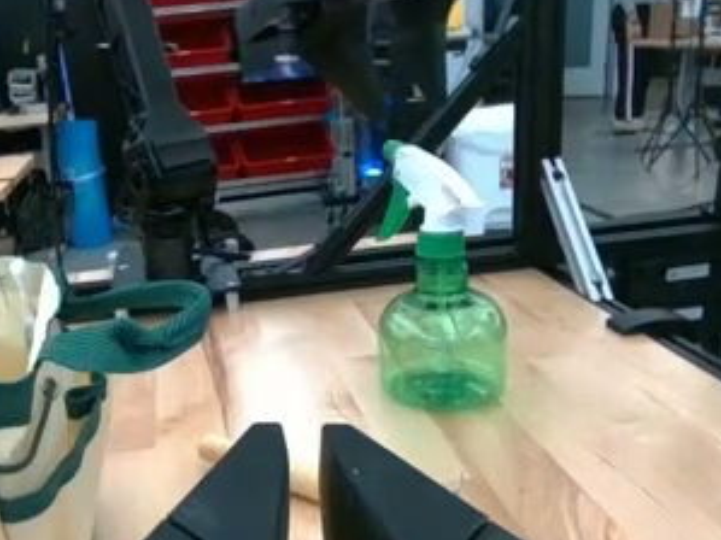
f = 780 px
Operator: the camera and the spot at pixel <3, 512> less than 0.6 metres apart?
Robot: Yep
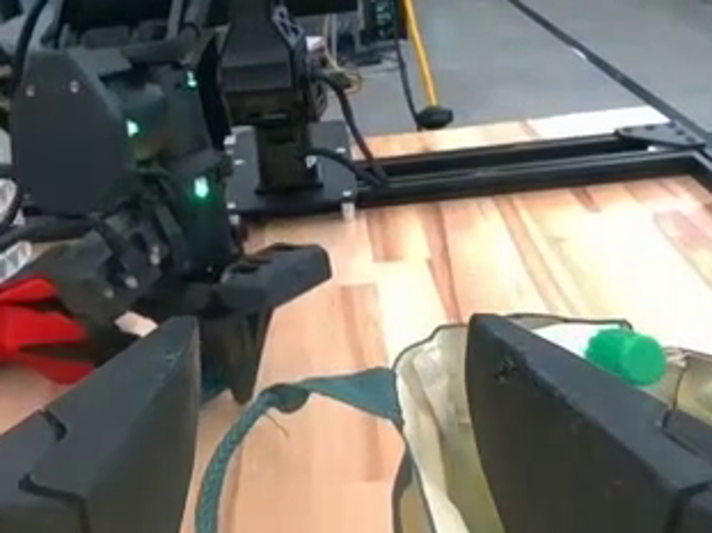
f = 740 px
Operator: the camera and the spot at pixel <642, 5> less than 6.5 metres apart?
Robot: Yep
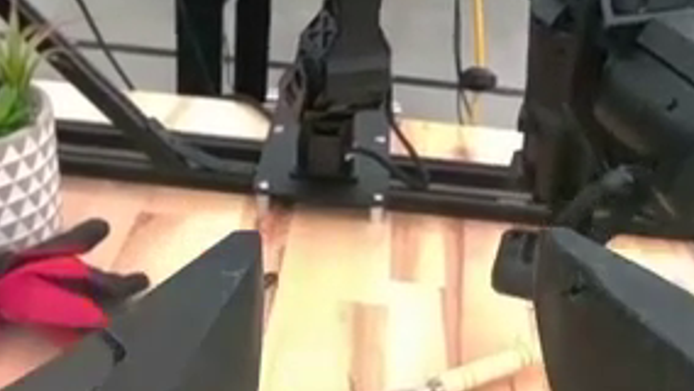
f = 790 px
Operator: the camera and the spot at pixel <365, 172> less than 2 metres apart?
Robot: Yep
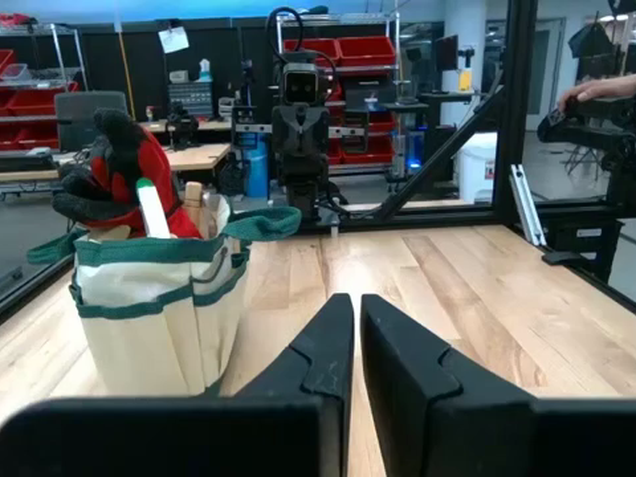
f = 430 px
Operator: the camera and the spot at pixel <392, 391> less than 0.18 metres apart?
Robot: Yep
